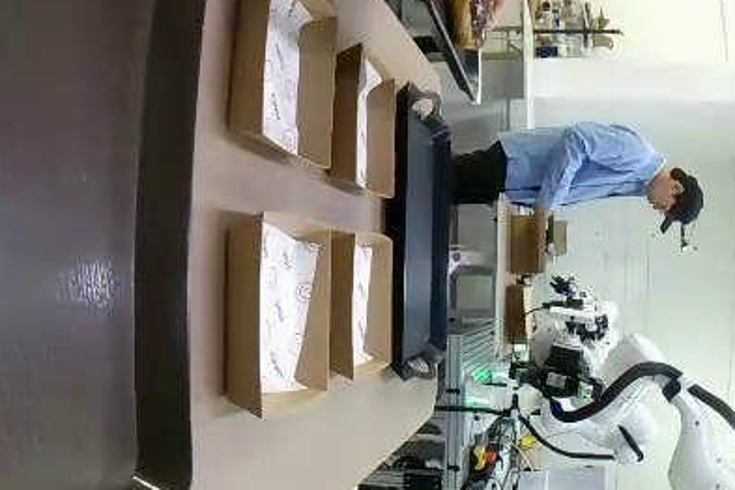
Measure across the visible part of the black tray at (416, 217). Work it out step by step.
Real size ≈ 40.9 cm
Opposite edges: (417, 90), (417, 376)
Apparent size = 376 - 90 = 286 px
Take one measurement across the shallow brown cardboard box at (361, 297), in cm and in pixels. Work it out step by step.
Real size ≈ 15.3 cm
Opposite edges: (361, 232), (361, 374)
Apparent size = 374 - 232 = 142 px
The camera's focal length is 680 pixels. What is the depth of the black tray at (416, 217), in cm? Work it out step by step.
Distance from the camera = focal length × real size / apparent size = 680 × 40.9 / 286 = 97.2 cm
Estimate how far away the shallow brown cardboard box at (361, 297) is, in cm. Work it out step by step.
Distance from the camera = focal length × real size / apparent size = 680 × 15.3 / 142 = 73.3 cm
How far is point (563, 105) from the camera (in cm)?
431.6
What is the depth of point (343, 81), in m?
0.63
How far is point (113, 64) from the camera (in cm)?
30.9
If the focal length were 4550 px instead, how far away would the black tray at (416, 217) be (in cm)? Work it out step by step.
Distance from the camera = focal length × real size / apparent size = 4550 × 40.9 / 286 = 650.7 cm
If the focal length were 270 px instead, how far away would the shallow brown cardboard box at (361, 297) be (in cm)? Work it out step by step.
Distance from the camera = focal length × real size / apparent size = 270 × 15.3 / 142 = 29.1 cm
